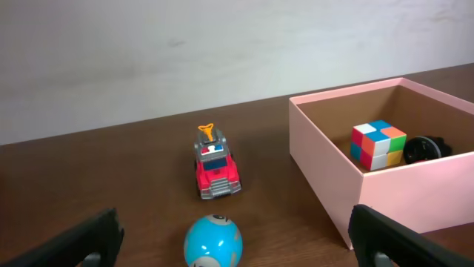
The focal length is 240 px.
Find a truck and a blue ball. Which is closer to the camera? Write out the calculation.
Truck: at (218, 178), depth ≈ 32.7 cm
Blue ball: at (212, 241), depth ≈ 22.7 cm
Depths: 22.7 < 32.7
Closer: blue ball
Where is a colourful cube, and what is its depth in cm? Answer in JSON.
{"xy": [378, 144], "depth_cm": 32.9}
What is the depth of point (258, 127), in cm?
51.7
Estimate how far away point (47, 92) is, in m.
0.563
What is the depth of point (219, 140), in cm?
34.7
